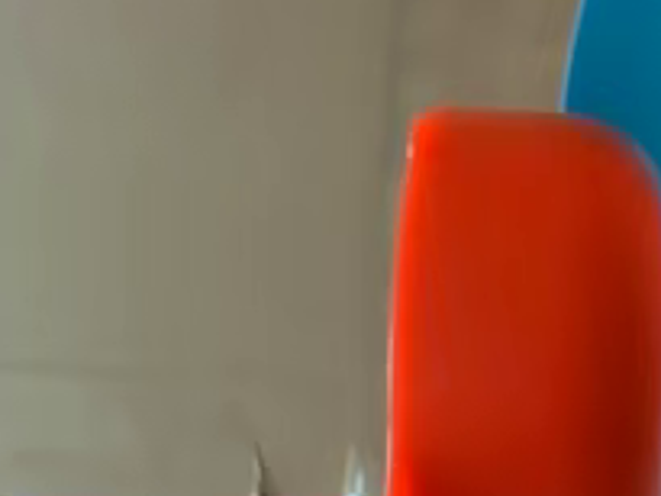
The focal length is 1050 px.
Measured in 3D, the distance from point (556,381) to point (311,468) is 40.5 in.
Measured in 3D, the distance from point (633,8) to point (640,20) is 0.2 in.
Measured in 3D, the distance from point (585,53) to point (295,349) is 29.8 in.
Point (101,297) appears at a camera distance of 39.3 in.
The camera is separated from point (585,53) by 13.1 in.
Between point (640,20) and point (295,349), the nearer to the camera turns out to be point (640,20).
